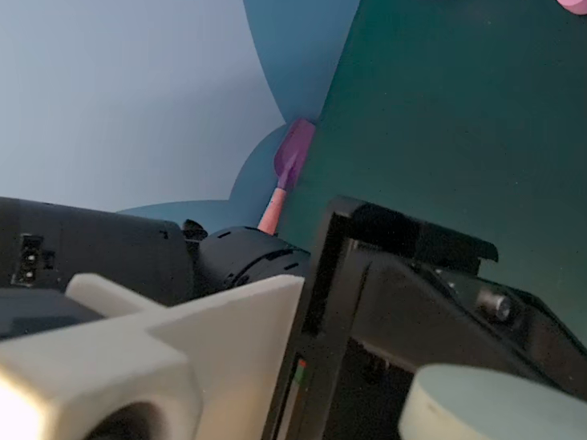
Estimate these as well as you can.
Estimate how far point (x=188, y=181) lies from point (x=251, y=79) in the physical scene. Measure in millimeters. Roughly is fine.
My estimate is 152 mm.

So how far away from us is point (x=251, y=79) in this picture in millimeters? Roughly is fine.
Roughly 728 mm from the viewpoint.

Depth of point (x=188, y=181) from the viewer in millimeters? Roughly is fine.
Point (x=188, y=181) sits about 752 mm away.

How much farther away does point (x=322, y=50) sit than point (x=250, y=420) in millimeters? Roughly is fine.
The gap is 592 mm.

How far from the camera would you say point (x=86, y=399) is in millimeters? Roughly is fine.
Roughly 90 mm from the viewpoint.

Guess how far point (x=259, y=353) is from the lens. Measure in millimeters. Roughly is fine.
143 mm.

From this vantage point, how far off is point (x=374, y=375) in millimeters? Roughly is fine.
Roughly 134 mm.

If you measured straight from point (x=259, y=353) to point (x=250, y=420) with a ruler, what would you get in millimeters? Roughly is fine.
Around 16 mm.

